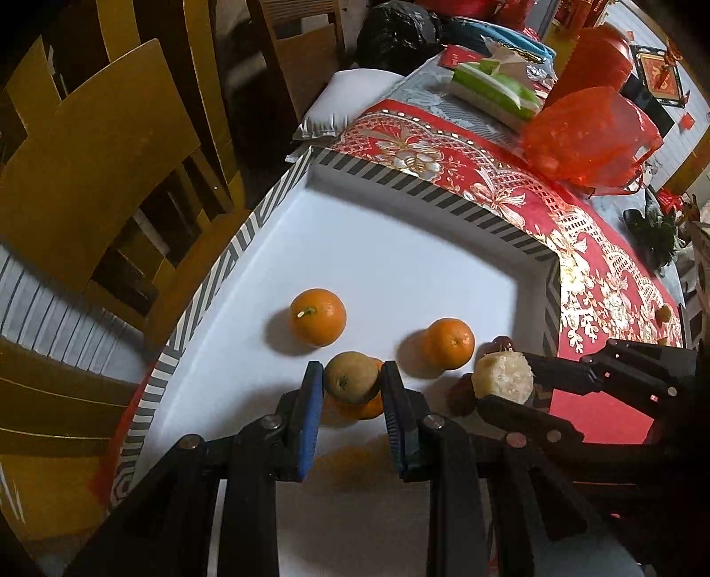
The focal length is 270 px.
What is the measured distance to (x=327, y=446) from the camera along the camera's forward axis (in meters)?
0.143

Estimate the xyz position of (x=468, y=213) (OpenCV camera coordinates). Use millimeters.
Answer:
(89, -66, 188)

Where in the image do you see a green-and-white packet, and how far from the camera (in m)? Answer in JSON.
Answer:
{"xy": [495, 91], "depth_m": 0.292}

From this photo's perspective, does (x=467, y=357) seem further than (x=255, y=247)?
No

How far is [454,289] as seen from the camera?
191 millimetres

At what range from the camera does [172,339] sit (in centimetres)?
12.3

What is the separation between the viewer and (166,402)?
0.130 metres

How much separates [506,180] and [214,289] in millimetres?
314

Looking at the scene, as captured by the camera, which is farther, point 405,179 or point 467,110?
point 467,110

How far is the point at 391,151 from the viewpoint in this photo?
25.0 centimetres

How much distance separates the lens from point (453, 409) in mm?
151

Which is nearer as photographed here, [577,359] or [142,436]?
[142,436]

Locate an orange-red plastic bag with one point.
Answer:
(586,136)

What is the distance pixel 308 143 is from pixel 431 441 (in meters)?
0.718

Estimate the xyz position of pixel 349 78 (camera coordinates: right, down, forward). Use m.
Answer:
(-0.007, -0.608, 0.572)

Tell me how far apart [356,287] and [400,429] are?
119mm

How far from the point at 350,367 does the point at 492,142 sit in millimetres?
357

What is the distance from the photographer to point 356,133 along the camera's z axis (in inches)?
10.18

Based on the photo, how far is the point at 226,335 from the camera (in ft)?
0.529
